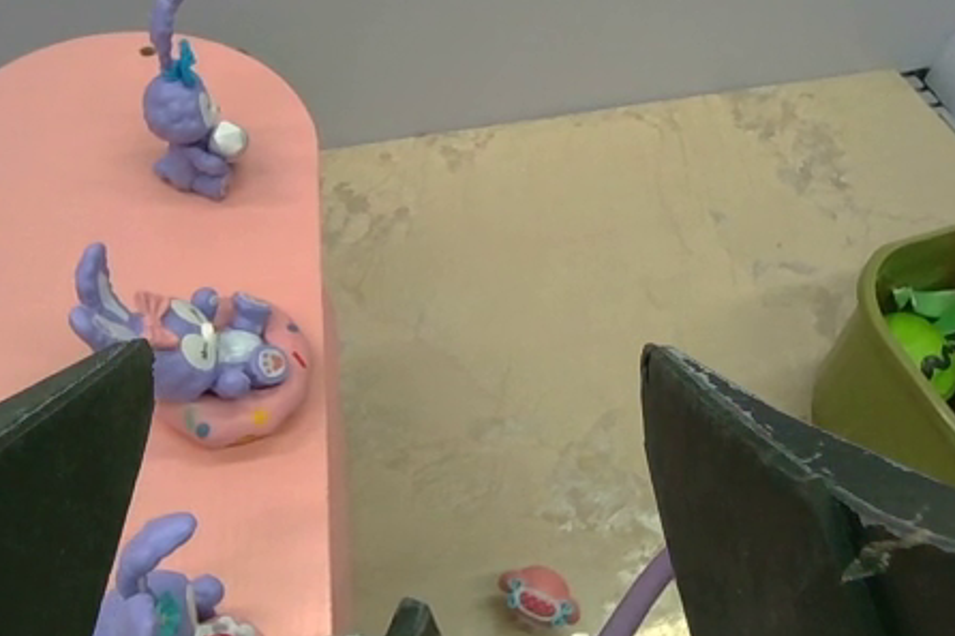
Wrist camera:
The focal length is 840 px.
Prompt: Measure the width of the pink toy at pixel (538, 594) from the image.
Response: About 4.4 centimeters.

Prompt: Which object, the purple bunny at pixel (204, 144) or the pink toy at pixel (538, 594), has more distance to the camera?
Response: The pink toy.

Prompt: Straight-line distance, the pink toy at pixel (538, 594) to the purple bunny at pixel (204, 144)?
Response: About 39.1 centimeters.

